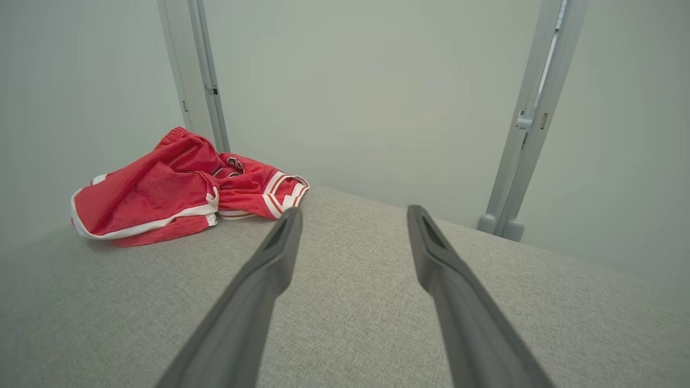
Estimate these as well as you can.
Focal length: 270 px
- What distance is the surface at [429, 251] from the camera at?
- 0.085 meters
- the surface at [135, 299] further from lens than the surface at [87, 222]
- No
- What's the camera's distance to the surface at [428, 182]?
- 0.670 meters
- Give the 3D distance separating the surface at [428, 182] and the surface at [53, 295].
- 0.679 meters
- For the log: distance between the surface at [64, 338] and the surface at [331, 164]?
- 0.645 meters
